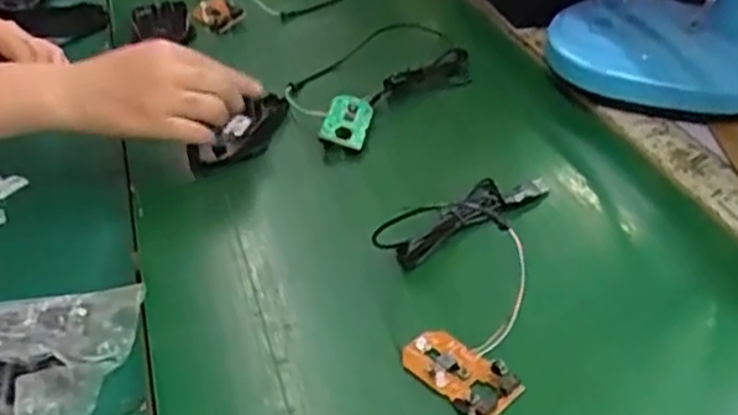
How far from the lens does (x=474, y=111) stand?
2.344ft

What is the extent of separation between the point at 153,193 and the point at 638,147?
0.397m

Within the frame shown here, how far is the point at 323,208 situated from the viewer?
62.6 cm

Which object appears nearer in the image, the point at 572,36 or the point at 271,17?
the point at 572,36

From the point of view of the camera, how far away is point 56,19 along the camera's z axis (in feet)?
2.766

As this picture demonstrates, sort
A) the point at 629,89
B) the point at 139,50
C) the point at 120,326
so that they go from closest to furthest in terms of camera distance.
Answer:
the point at 120,326
the point at 139,50
the point at 629,89

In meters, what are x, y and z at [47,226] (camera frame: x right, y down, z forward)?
(-0.237, 0.014, 0.572)

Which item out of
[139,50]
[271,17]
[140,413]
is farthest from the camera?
[271,17]

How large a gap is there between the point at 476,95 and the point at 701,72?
20.1cm

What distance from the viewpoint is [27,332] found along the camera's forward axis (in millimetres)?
449

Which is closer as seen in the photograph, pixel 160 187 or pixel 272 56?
pixel 160 187

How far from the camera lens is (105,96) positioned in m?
0.567

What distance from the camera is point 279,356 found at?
449 millimetres

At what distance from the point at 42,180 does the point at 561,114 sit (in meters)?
0.483

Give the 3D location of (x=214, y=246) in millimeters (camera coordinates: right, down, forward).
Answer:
(-121, 31, 605)

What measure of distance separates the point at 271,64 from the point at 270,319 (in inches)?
18.09

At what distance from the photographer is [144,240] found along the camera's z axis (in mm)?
575

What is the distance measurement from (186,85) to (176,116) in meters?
0.027

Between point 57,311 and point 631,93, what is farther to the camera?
point 631,93

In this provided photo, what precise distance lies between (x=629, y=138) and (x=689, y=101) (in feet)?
0.206

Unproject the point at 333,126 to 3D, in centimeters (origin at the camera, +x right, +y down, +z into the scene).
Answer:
(-3.0, -6.8, 63.7)

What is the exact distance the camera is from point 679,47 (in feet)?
2.229

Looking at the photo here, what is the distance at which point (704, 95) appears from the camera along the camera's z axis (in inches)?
25.24
